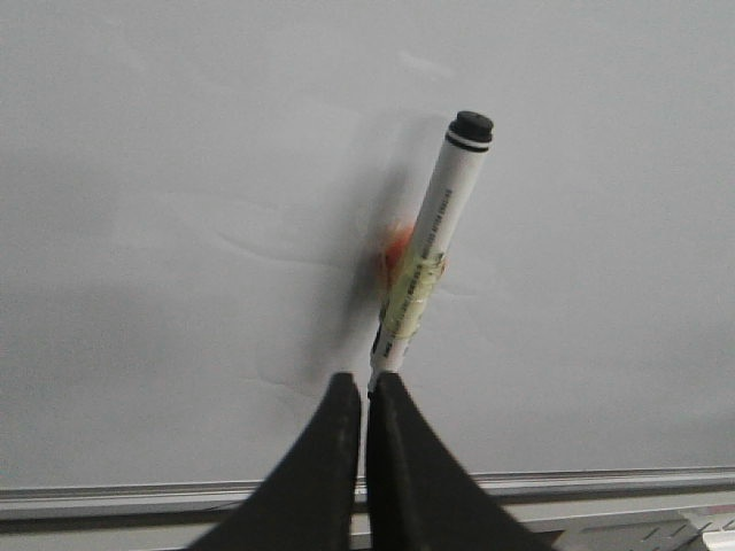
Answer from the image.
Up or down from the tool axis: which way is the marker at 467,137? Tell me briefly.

Move the gripper up.

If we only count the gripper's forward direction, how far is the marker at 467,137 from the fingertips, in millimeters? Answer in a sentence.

Projected onto the approach axis, the distance from the fingertips to the marker at 467,137 comes to 88 mm.

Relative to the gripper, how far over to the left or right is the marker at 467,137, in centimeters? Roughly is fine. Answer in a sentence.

The side offset from the fingertips to the marker at 467,137 works out to 3 cm to the right.

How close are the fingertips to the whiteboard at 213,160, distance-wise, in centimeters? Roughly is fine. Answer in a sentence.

From the end effector fingertips to the whiteboard at 213,160 it is 11 cm.

